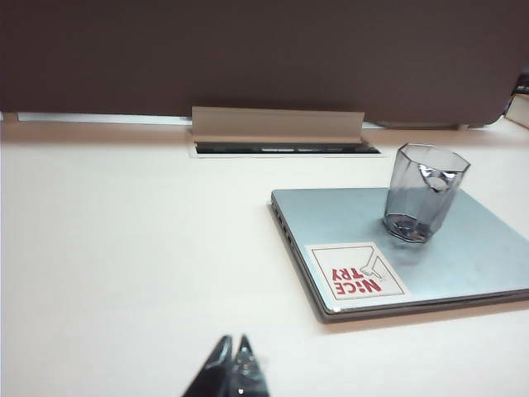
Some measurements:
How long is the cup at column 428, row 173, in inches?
4.7 in
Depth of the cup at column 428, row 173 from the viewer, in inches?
16.3 in
